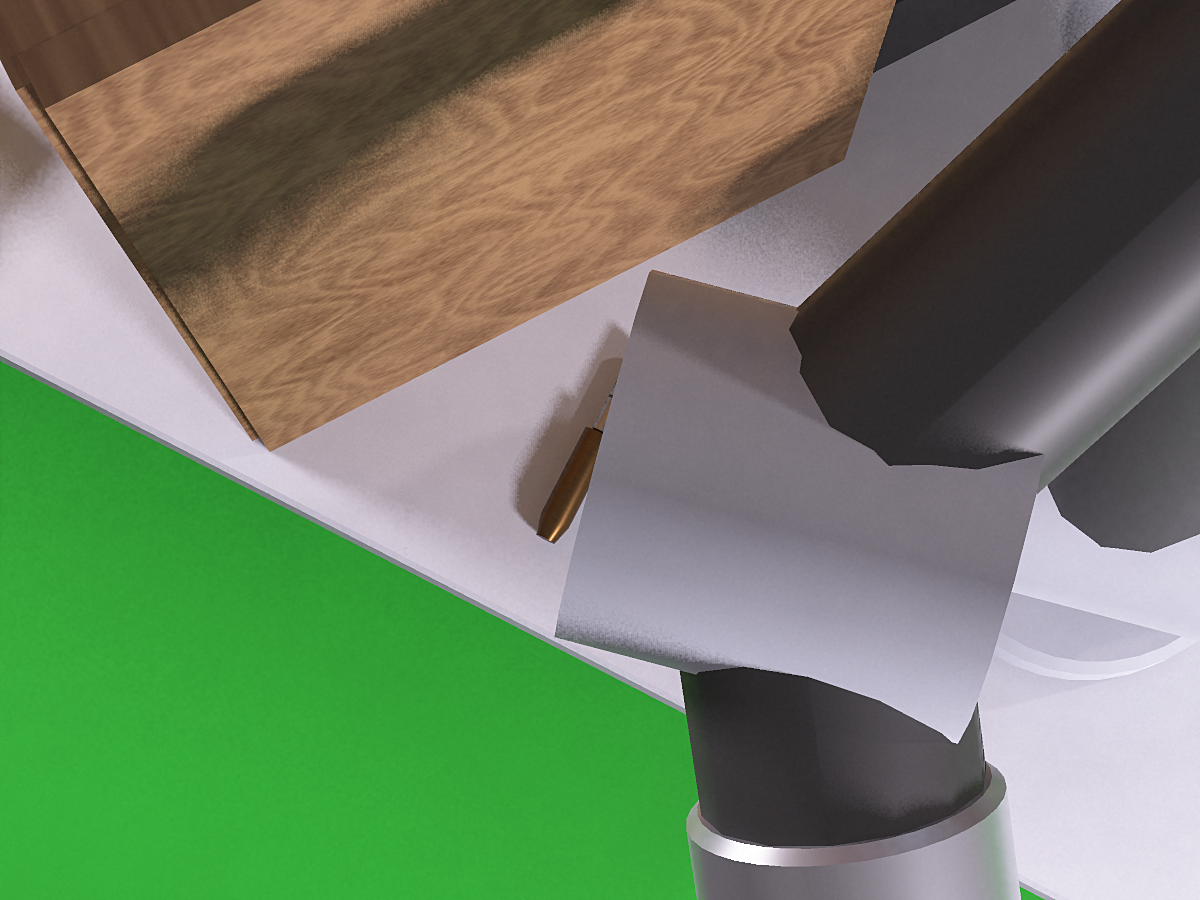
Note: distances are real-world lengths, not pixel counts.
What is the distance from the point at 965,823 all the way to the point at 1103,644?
400 millimetres

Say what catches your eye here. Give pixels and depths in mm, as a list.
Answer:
- plug (573,481): 1307 mm

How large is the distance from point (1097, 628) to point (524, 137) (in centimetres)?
33.6

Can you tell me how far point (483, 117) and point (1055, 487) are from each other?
0.872ft

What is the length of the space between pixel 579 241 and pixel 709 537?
1.262ft

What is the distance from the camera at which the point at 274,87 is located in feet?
2.79

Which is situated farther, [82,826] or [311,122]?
[82,826]

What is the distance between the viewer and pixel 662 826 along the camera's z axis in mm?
1933

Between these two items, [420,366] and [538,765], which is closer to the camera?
[420,366]

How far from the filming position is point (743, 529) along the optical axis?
0.85m

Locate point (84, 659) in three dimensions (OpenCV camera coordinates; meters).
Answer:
(-0.255, 0.104, 1.943)

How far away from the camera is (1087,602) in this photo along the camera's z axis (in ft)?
3.95

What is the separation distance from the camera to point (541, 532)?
51.46 inches

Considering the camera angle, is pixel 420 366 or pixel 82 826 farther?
pixel 82 826

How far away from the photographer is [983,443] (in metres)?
0.85

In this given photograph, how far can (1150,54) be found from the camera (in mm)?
824

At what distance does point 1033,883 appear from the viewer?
130.2 centimetres

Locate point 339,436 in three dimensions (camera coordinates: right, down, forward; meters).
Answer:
(-0.088, -0.005, 1.320)
